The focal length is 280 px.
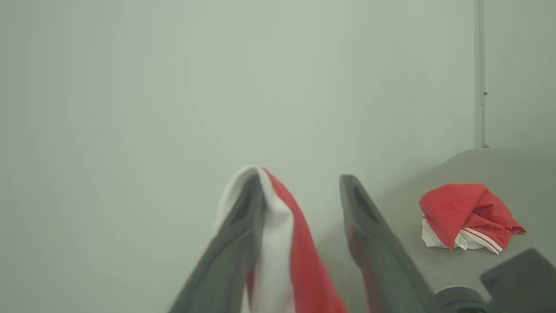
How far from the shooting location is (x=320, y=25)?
81.8 cm

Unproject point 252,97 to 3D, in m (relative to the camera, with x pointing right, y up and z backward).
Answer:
(-0.060, 0.150, -0.716)

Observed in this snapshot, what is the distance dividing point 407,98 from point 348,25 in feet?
1.496

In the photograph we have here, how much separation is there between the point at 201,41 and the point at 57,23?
0.249 meters

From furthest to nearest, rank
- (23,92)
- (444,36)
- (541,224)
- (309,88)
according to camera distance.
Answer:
(444,36) → (309,88) → (541,224) → (23,92)

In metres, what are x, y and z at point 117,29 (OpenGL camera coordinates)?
(-0.293, 0.233, -0.539)

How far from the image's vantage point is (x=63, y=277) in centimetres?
52.4

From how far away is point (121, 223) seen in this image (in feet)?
1.881

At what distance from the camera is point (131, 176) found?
57.7cm

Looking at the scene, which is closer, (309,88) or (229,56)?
(229,56)

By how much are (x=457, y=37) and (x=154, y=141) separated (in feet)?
4.250

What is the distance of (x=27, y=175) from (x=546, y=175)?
4.232ft

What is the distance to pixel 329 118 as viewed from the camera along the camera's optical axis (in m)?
0.882

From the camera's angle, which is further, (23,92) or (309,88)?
(309,88)

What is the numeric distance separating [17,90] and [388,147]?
3.531ft

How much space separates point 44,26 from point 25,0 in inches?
1.69

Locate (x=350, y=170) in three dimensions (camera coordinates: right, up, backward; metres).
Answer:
(0.262, -0.048, -0.968)

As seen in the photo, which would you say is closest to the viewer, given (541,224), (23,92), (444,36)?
(23,92)

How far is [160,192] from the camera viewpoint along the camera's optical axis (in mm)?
612

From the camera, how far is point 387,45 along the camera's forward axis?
1021mm

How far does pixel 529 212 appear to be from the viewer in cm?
57.5

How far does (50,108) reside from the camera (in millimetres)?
495

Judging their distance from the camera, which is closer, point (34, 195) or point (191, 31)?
point (34, 195)
